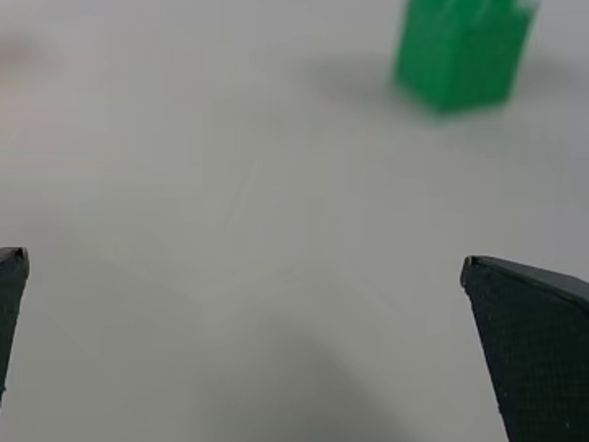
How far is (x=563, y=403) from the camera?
0.080 m

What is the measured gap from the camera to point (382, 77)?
0.839 ft

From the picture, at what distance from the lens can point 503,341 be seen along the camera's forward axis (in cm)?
9.6

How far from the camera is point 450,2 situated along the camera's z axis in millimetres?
233

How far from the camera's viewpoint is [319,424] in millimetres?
129
